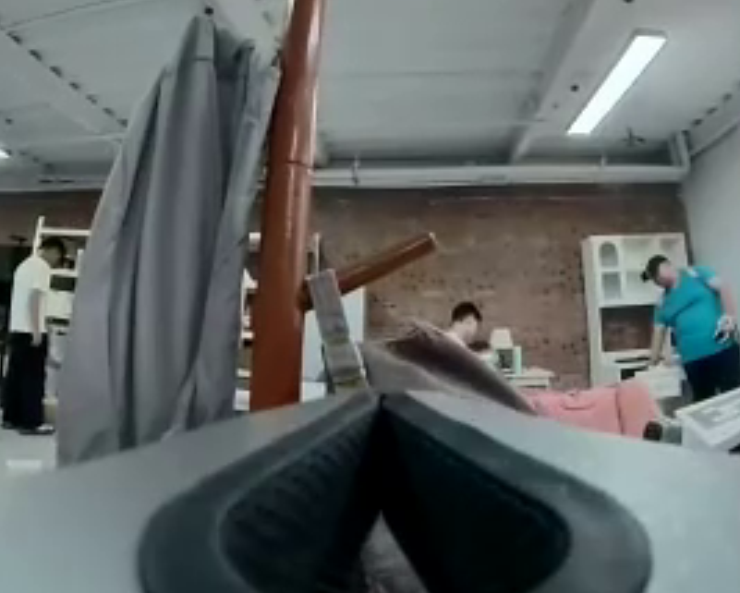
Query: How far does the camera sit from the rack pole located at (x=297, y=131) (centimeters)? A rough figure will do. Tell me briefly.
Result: The distance between the lens and the rack pole located at (x=297, y=131) is 27 centimeters.
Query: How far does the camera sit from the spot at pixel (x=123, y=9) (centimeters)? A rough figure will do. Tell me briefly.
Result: The distance between the lens and the spot at pixel (x=123, y=9) is 194 centimeters.
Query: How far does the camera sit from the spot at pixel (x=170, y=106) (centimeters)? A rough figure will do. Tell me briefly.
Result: The distance between the lens and the spot at pixel (x=170, y=106) is 25 centimeters.
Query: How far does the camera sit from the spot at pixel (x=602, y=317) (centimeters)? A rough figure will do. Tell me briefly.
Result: The distance between the lens and the spot at pixel (x=602, y=317) is 385 centimeters.
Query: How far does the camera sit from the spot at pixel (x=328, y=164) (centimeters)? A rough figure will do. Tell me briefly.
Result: The distance between the lens and the spot at pixel (x=328, y=164) is 398 centimeters.
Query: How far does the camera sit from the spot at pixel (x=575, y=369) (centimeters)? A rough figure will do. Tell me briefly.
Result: The distance between the lens and the spot at pixel (x=575, y=369) is 387 centimeters.
